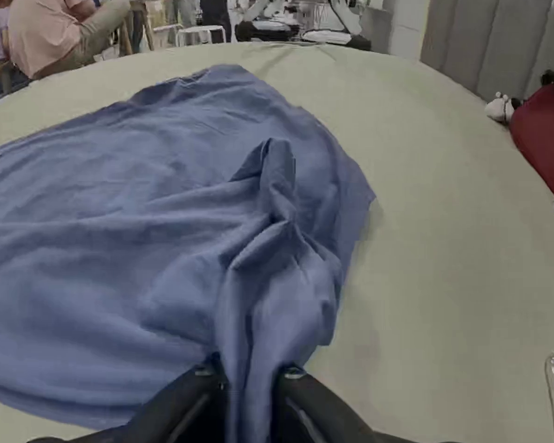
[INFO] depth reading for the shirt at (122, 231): 13.1cm.
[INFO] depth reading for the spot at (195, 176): 18.1cm.
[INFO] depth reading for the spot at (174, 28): 209.5cm.
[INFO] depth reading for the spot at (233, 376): 8.4cm.
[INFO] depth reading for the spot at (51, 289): 10.4cm.
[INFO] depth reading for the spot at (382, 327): 12.2cm.
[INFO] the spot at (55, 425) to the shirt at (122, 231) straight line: 11.2cm.
